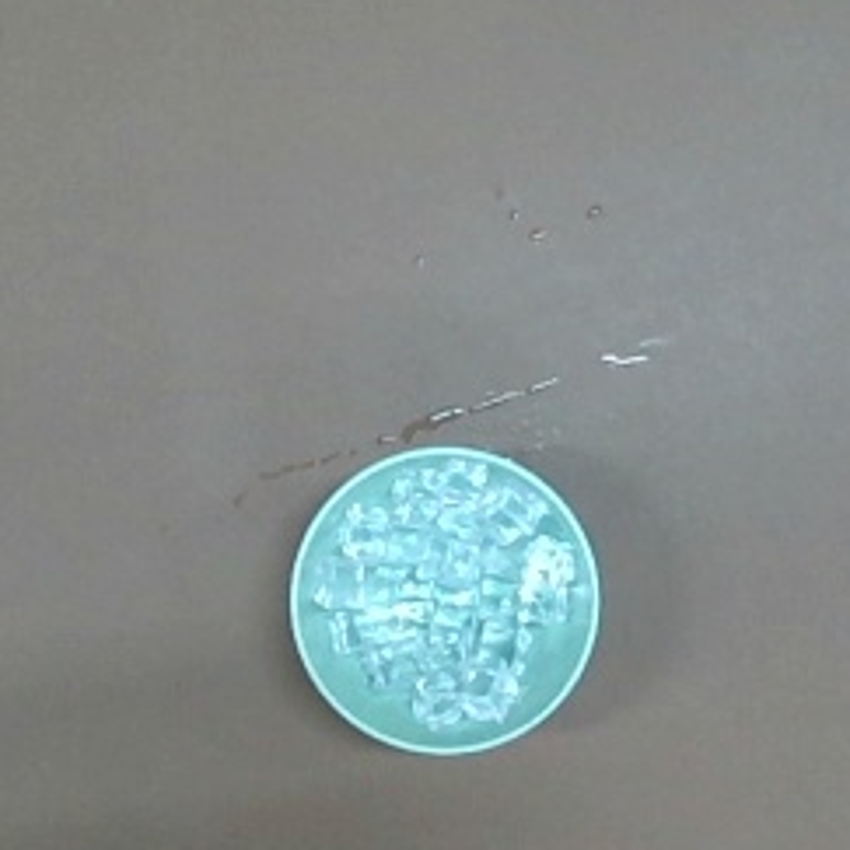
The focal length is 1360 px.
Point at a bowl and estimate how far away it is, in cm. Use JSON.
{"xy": [327, 673], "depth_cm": 60.1}
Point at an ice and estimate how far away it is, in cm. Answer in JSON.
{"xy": [449, 592], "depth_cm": 61.5}
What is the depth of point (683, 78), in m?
0.635
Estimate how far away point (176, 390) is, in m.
0.635
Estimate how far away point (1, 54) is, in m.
0.624
